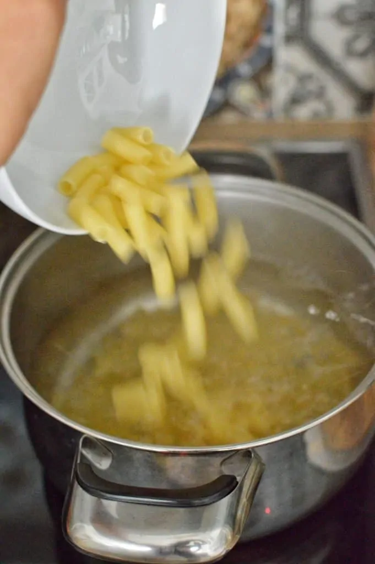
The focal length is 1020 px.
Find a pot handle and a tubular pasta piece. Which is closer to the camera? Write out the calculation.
Pot handle: at (155, 493), depth ≈ 50.8 cm
Tubular pasta piece: at (177, 234), depth ≈ 63.3 cm
Compare the depths: 50.8 < 63.3
Closer: pot handle
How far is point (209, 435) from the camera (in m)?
0.611
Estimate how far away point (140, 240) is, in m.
0.608
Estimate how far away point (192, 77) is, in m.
0.653
